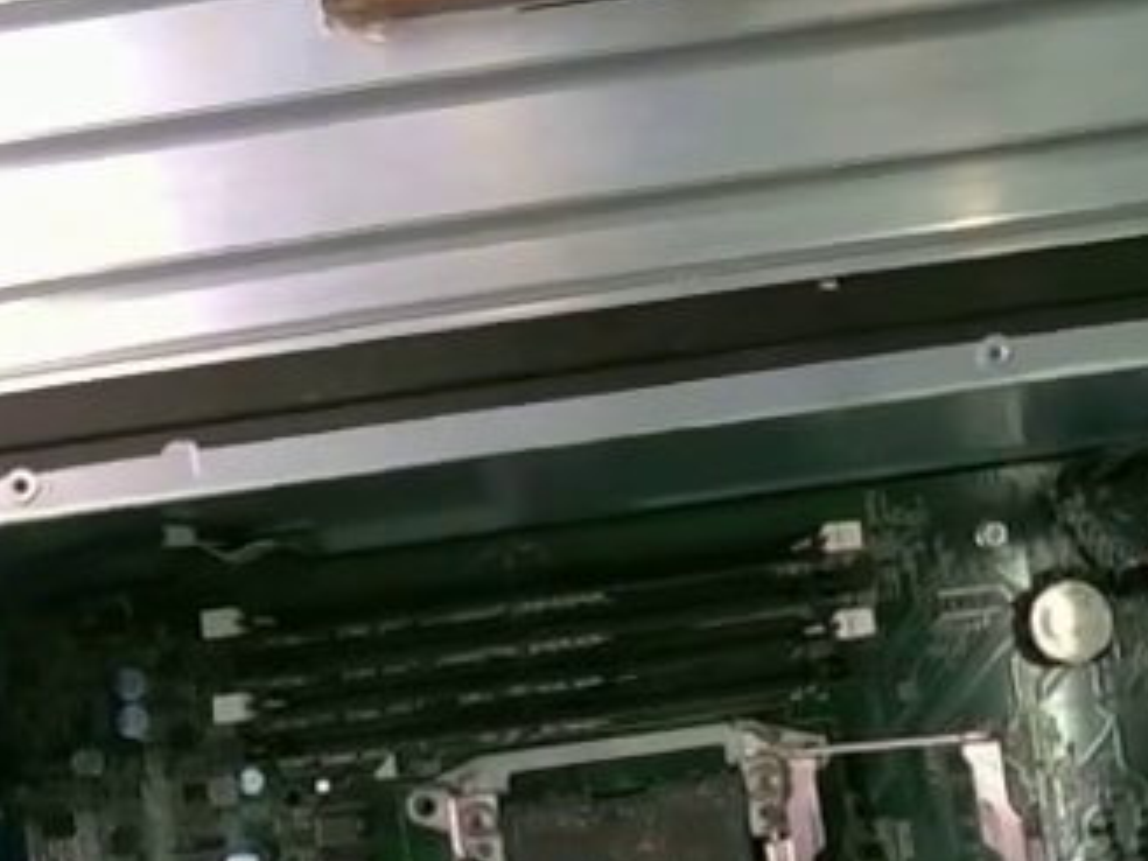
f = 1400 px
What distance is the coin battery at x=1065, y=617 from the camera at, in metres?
roughly 0.334 m

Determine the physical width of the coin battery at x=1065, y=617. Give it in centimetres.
roughly 2.3 cm

